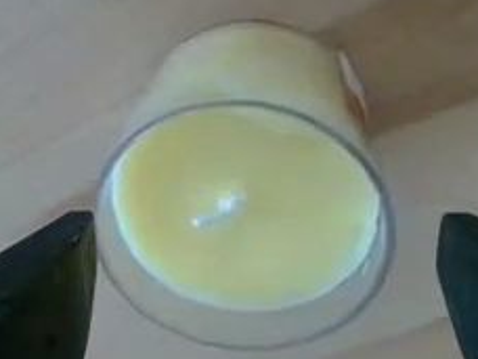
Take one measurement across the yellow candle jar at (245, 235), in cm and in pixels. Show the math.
True span ≈ 6.3 cm
Edges: (199, 34), (271, 345)
Span in the image = √((271 − 199)² + (345 − 34)²) = 319 px
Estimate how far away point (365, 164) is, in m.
0.11
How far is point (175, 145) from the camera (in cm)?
11.7
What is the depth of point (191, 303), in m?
0.13
